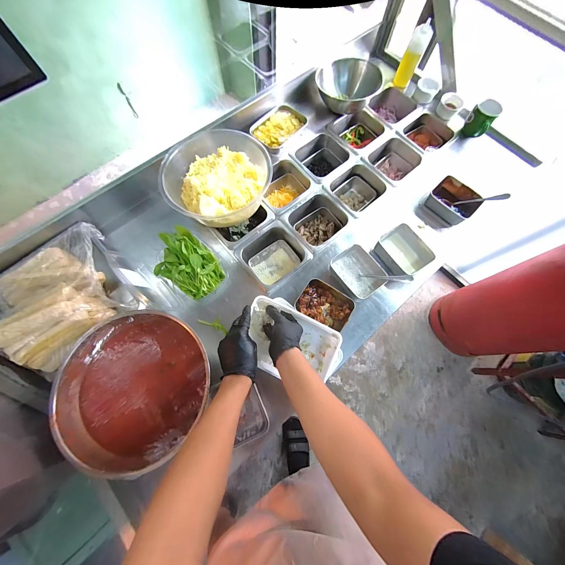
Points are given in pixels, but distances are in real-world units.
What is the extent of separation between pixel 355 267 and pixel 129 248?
2.081 feet

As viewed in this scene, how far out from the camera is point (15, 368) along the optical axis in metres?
0.516

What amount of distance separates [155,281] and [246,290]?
0.241m

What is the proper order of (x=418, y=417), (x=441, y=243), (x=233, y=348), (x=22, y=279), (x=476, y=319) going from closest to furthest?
(x=233, y=348), (x=22, y=279), (x=476, y=319), (x=418, y=417), (x=441, y=243)

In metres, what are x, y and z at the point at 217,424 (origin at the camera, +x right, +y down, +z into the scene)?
(-0.104, 0.228, 0.401)

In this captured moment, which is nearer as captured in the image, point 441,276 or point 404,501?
point 404,501

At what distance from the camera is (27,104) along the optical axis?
1.232 meters

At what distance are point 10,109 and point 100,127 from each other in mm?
415

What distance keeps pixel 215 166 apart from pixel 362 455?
0.762 metres

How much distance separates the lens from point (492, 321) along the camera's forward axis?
1123mm

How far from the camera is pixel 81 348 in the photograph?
53.3 cm

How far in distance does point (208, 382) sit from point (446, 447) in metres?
1.461

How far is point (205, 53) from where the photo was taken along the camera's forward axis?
1682 mm

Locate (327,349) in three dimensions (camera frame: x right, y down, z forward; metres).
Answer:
(0.113, 0.169, 0.627)

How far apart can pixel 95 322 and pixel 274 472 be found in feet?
3.672

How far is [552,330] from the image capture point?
35.12 inches

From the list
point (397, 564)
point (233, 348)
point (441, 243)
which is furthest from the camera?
point (441, 243)

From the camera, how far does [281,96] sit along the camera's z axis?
85.5 centimetres

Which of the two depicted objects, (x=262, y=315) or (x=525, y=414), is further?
(x=525, y=414)

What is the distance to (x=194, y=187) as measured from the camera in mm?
710

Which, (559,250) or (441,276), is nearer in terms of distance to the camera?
(559,250)

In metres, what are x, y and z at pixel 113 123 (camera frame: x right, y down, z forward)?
(-1.050, -0.991, 1.558)

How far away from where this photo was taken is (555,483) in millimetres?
1269
